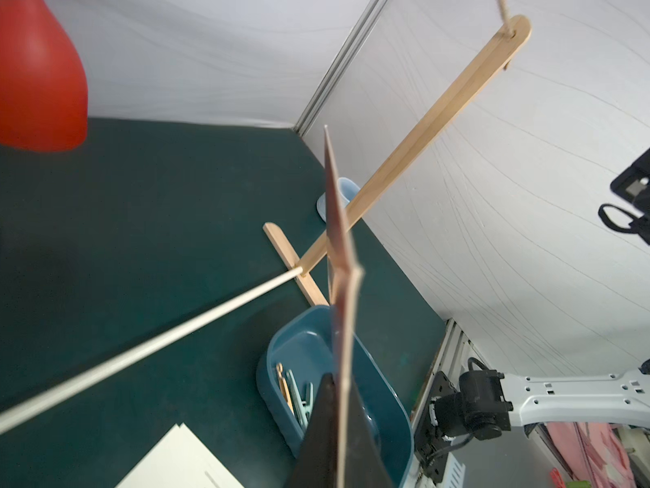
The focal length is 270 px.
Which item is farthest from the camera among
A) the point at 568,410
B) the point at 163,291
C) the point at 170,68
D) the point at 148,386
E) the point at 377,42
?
the point at 377,42

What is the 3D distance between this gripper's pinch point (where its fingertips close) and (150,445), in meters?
0.312

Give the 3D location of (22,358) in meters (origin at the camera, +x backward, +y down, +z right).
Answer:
(-0.280, 0.105, -0.294)

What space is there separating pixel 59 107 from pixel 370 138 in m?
0.683

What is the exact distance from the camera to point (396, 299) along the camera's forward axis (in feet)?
2.229

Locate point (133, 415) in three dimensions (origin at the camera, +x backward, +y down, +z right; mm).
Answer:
(-302, 170, -203)

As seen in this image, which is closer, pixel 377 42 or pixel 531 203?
pixel 531 203

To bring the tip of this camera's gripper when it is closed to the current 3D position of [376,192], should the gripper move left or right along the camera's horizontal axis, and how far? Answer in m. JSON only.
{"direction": "right", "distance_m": 0.070}

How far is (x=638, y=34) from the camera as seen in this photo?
44.7cm

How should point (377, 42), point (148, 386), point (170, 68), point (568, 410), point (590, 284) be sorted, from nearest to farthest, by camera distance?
point (148, 386) < point (568, 410) < point (170, 68) < point (590, 284) < point (377, 42)

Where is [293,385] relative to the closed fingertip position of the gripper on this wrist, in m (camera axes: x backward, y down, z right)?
(-0.314, 0.147, -0.050)

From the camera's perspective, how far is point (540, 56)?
1.732ft

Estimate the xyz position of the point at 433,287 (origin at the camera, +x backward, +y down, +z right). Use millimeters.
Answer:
(-797, 120, 322)

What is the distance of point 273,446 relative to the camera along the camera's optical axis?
35.9 centimetres

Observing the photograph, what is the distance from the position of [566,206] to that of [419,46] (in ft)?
1.605

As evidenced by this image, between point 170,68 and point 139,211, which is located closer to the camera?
point 139,211

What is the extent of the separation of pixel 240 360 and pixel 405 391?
0.333m

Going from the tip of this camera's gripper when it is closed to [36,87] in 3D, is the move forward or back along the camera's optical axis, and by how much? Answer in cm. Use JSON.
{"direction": "forward", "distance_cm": 12.5}

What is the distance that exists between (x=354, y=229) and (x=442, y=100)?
0.457 meters

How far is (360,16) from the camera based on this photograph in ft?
2.224

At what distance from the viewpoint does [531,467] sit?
0.625 m

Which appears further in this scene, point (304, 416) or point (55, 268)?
point (304, 416)

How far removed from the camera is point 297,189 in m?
0.691

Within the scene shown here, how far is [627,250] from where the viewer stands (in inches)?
20.94

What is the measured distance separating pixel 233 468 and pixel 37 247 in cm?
33.3

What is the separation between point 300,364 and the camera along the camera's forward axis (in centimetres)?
43.9

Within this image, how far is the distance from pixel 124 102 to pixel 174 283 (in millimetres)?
334
